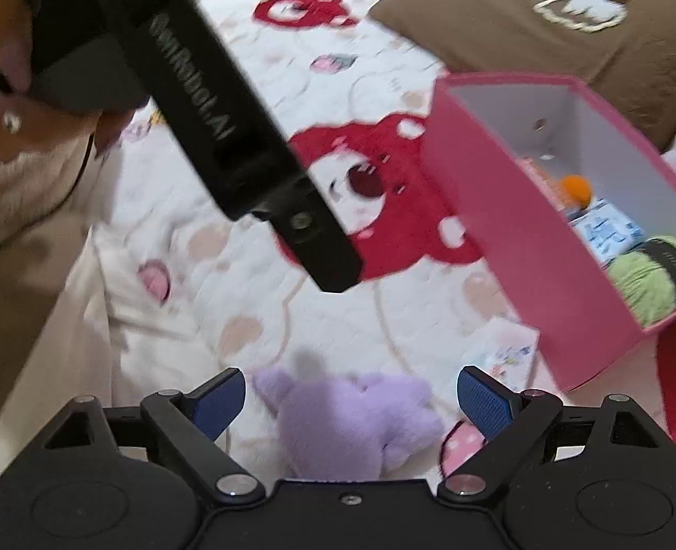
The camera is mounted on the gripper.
Which is nearer in depth, pixel column 370, row 74 or the brown pillow seen at column 585, row 30?
Answer: the brown pillow seen at column 585, row 30
Which object has the greater depth, pixel column 669, row 230 or pixel column 113, row 421?
Answer: pixel column 669, row 230
Tell me how far it is between pixel column 636, row 292 and the brown pillow seen at column 585, row 30. Report lengths in mm.
Answer: approximately 350 mm
Tell me if pixel column 636, row 231 is farther away than pixel column 133, row 381.
Answer: yes
Depth of pixel column 451, row 368 from the viewer in mm?
Answer: approximately 272 mm
How far away does pixel column 636, row 292 sit from the point where this was shot in mm?
Answer: approximately 249 mm
What's the as-the-crow-flies distance from pixel column 669, row 230 to pixel column 370, row 74 in mm?
Answer: approximately 463 mm
